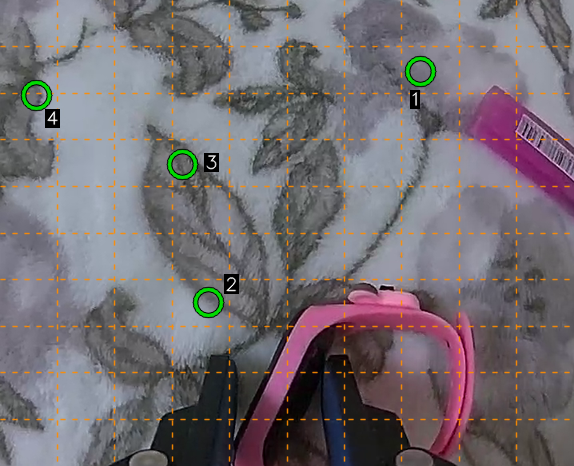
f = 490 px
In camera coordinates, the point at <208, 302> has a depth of 125 mm.
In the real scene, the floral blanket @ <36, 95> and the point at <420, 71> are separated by 118 mm, point to point.
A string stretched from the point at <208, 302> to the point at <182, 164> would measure 38 mm.
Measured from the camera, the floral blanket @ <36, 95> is 130 mm away.
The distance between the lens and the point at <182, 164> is 131 mm.
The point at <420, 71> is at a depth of 145 mm.
